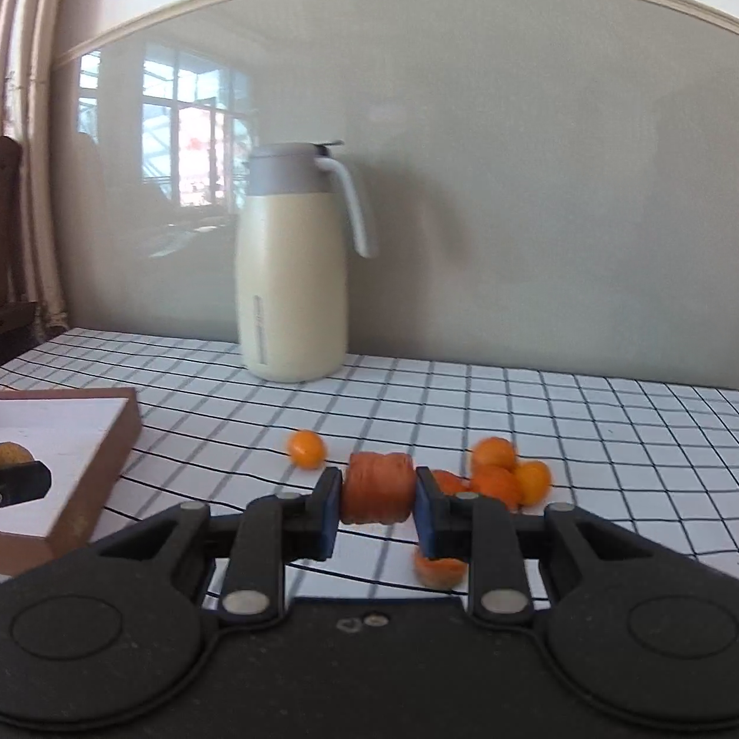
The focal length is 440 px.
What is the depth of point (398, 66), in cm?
46.8
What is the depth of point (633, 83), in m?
0.406
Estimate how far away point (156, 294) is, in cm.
67.1
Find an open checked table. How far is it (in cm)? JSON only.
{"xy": [653, 445], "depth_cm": 38.7}
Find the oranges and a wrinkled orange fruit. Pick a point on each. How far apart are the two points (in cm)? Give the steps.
Oranges: at (506, 474), depth ≈ 30.0 cm
Wrinkled orange fruit: at (377, 487), depth ≈ 12.8 cm
Difference in the image plane ≈ 9.9 cm
Depth difference = 30.0 − 12.8 = 17.2 cm
Distance = √(difference in the image plane² + depth difference²) = √(9.9² + 17.2²) = 19.8 cm
